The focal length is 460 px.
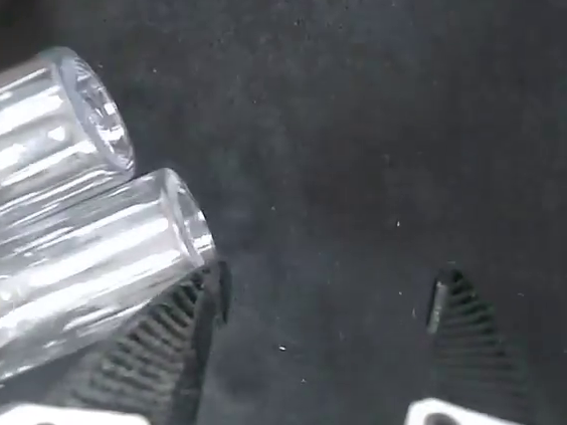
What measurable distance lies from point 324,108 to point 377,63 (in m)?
0.02

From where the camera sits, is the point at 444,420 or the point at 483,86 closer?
the point at 444,420

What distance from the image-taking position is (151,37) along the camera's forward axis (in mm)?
154

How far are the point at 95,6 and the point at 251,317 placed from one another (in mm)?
121

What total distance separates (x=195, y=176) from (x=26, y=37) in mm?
74

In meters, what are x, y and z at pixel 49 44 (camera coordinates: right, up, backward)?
(-0.080, 0.057, -0.154)

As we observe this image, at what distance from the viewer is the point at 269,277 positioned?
166 mm

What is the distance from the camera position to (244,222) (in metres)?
0.16

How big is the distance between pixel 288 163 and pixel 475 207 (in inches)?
2.68

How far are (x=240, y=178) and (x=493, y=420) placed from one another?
0.353 feet

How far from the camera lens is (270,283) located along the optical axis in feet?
0.55

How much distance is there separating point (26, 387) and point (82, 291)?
6.0 cm

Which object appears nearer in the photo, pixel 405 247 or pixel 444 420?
pixel 444 420

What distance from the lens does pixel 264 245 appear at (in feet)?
0.54

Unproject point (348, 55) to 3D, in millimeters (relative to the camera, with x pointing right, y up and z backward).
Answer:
(22, 53, -157)

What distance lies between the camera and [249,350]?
6.68 inches

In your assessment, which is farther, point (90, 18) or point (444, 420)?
point (90, 18)

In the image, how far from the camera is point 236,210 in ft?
0.53

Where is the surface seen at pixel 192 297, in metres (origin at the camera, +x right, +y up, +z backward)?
(-0.023, -0.022, -0.114)

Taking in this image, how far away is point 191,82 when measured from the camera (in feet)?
0.51

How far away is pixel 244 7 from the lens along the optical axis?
6.08 inches
